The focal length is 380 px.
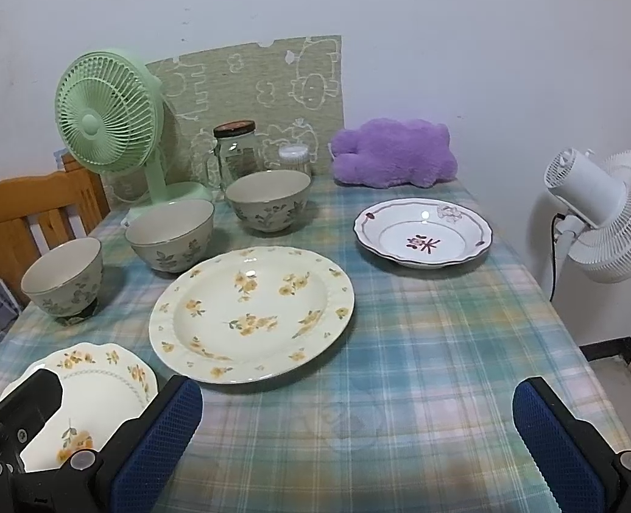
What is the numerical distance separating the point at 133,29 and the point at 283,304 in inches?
25.38

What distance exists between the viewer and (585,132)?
0.659 metres

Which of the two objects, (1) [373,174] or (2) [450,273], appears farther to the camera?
(1) [373,174]

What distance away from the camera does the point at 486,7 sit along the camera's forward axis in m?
0.551

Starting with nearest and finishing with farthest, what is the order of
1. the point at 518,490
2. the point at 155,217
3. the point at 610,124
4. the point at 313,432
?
the point at 518,490
the point at 313,432
the point at 155,217
the point at 610,124

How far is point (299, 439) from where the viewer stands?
0.263 m

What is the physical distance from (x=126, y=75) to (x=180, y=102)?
0.232m

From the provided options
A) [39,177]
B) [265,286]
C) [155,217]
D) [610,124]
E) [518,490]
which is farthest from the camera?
[39,177]

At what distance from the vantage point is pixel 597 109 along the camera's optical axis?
0.625 meters

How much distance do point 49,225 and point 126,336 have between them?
2.142 feet

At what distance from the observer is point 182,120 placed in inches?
27.53

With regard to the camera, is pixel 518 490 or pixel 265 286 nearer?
pixel 518 490

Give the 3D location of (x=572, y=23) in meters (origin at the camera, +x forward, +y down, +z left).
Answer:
(0.534, -0.503, -0.516)

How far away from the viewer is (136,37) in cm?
60.3

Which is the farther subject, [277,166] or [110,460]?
[277,166]

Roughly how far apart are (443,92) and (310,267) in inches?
18.99

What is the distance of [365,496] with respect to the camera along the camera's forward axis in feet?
0.708

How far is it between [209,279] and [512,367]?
0.329 metres

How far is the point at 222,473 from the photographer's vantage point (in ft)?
0.790

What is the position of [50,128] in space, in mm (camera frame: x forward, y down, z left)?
(689, -305, 636)

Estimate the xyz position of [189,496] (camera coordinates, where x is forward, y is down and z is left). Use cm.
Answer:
(22.4, 17.2, 9.7)

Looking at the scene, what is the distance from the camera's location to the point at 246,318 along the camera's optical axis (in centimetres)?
38.3

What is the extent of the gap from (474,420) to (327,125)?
0.599 meters
